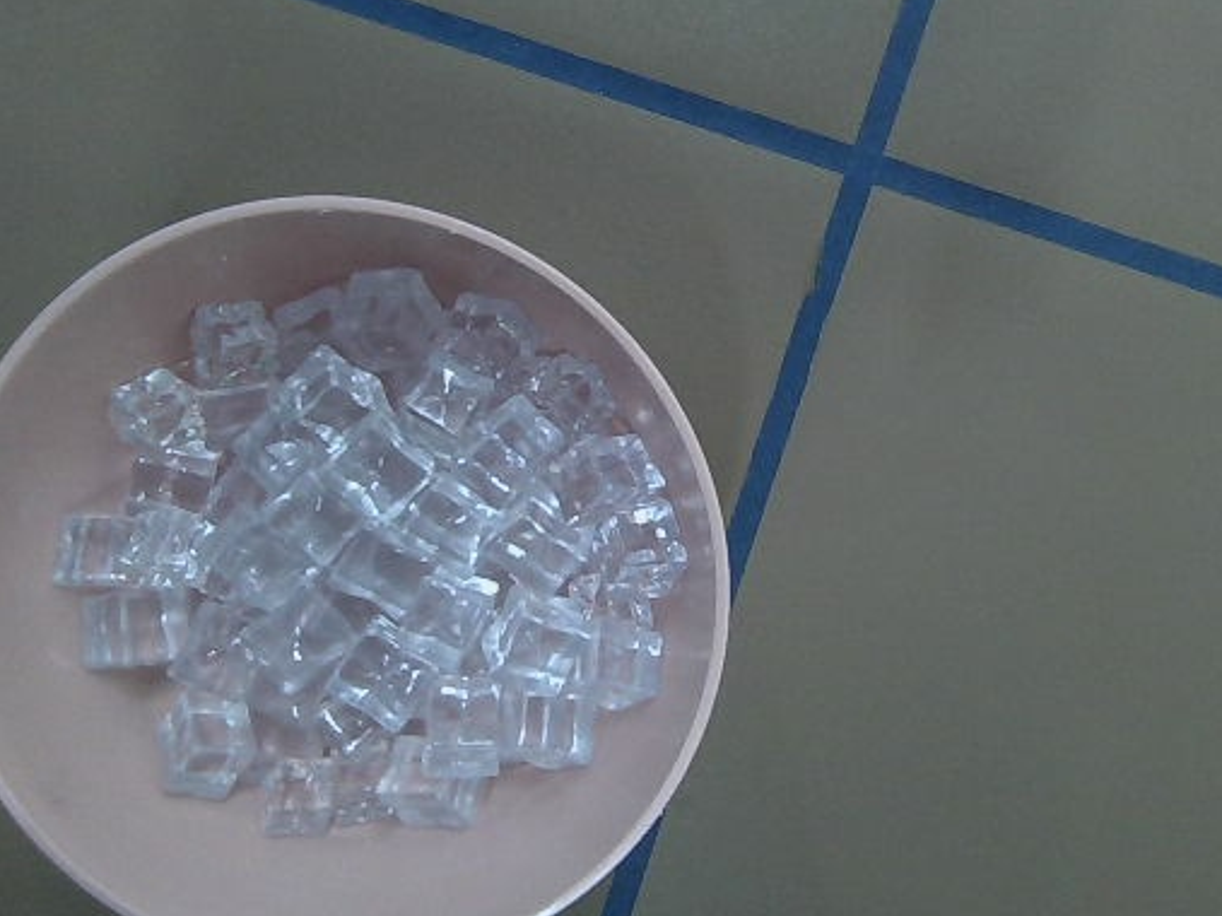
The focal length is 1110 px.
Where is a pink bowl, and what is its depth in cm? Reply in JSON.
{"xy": [369, 900], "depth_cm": 32.0}
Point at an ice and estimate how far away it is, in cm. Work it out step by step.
Position in the image: (203, 731)
Opposite edges: (199, 797), (213, 694)
Size in the image = √((213 − 199)² + (797 − 694)²) = 104 px
True size ≈ 3.0 cm
Distance = focal length × true size ÷ size in the image = 1110 × 3.0 ÷ 104 = 32.0 cm
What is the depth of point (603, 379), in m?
0.327
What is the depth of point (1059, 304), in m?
0.376
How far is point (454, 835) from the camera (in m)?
0.339
